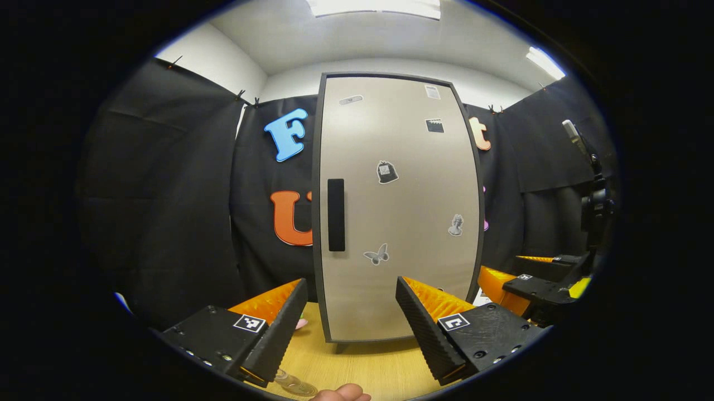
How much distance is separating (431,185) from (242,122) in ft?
3.647

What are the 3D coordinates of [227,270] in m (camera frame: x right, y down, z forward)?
(-0.654, 0.391, 0.666)

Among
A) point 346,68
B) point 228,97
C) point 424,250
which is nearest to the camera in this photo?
point 424,250

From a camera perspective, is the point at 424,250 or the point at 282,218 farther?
the point at 282,218

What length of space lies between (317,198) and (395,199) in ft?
0.474

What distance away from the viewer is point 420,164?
0.328m

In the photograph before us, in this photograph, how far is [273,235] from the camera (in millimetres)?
778

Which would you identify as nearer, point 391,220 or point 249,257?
point 391,220

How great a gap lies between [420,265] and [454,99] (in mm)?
464

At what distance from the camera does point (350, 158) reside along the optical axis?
1.085 ft

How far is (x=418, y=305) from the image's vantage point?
0.303 ft

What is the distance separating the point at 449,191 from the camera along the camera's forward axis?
0.324 meters

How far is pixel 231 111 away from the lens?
2.321 ft

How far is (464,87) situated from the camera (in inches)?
41.27

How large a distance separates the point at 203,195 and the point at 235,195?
0.187 m

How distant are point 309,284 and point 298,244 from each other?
9.13 inches

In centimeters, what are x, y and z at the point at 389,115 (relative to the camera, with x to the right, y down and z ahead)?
(7.0, -21.3, 33.6)

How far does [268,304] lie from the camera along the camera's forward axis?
0.090m

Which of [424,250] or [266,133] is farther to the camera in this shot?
[266,133]

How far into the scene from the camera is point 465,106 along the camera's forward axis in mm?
887

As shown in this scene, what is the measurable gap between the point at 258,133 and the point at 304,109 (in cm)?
30.7

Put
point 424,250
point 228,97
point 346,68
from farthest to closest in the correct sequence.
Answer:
point 346,68 → point 228,97 → point 424,250

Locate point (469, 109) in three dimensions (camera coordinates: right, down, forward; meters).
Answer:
(0.784, -0.731, 0.886)
